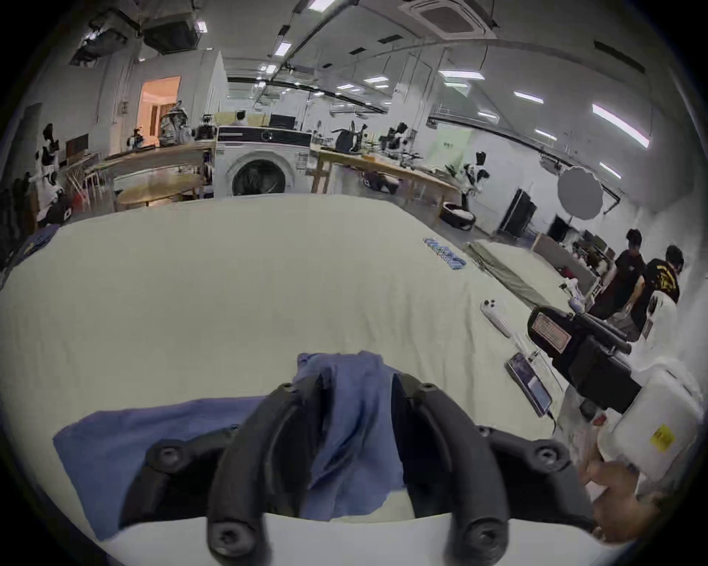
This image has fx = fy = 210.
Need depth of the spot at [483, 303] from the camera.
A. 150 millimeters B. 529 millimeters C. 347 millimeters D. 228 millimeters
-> B
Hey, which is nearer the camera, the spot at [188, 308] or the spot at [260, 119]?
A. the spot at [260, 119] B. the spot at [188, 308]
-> B
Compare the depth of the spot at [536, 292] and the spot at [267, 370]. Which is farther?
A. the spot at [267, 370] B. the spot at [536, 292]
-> B
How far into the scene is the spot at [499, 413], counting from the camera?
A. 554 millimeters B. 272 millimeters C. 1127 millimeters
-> B
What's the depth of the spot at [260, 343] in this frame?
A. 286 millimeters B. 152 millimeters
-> A
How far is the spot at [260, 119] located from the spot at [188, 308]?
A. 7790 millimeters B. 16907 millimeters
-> A
